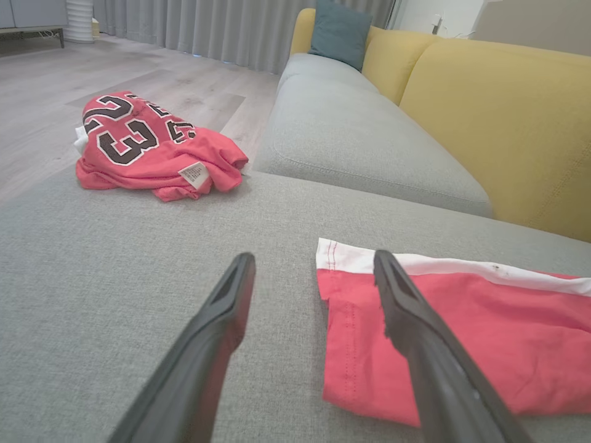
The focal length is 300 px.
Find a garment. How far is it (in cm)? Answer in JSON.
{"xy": [147, 151], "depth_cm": 36.1}
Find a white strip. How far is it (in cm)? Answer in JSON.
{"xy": [338, 257], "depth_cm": 27.8}
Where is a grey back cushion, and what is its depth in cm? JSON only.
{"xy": [341, 28], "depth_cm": 240.7}
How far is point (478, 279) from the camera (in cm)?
27.4
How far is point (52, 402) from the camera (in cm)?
16.0
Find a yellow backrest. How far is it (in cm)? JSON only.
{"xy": [574, 130], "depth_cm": 58.9}
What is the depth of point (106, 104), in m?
0.34
